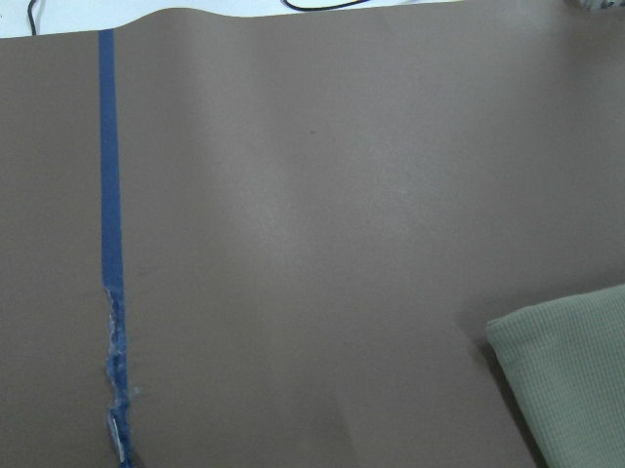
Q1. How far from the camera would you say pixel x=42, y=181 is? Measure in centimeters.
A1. 25.1cm

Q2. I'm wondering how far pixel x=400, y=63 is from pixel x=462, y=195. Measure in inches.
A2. 4.5in

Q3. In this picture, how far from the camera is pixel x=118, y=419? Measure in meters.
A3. 0.195m

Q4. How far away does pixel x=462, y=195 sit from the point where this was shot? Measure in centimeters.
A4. 26.8cm

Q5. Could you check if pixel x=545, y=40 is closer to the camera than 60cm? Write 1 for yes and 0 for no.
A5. 1

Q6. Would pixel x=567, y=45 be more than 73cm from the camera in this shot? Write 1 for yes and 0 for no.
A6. 0

